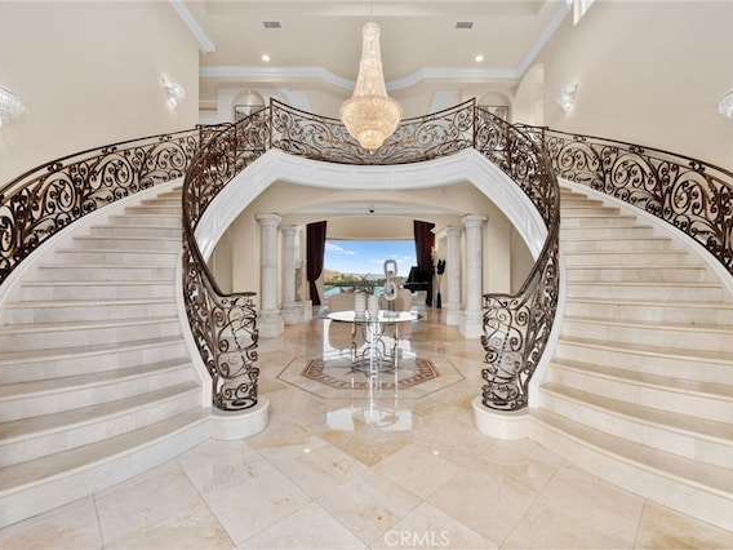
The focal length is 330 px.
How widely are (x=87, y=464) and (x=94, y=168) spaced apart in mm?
3991

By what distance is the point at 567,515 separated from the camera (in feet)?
5.76

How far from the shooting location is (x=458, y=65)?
7861 millimetres

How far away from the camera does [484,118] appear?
17.7ft

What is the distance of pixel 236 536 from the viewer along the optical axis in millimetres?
1657

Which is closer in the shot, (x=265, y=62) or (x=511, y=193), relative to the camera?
(x=511, y=193)

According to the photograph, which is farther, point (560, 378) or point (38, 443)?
point (560, 378)

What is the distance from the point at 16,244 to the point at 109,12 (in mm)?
4216

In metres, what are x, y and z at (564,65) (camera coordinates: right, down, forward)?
(3.83, -4.04, 6.25)

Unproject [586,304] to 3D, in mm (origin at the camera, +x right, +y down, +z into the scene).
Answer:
(2104, 278, 3086)

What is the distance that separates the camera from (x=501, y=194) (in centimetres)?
497

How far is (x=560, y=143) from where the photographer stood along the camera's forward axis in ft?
19.5

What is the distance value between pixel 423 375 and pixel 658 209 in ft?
11.9

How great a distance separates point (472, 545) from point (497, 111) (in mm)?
9438

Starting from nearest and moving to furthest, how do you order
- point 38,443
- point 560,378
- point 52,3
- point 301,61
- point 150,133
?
point 38,443, point 560,378, point 52,3, point 150,133, point 301,61

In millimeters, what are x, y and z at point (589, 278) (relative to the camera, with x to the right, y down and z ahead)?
(2408, 36, 3491)

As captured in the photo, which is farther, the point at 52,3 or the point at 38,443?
the point at 52,3

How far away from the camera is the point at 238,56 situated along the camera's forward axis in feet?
25.4

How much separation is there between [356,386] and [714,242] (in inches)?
150

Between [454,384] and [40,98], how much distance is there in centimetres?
595

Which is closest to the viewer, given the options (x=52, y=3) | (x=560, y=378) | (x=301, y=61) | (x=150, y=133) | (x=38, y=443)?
(x=38, y=443)

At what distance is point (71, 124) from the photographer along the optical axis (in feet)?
14.3

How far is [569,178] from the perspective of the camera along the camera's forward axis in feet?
18.1
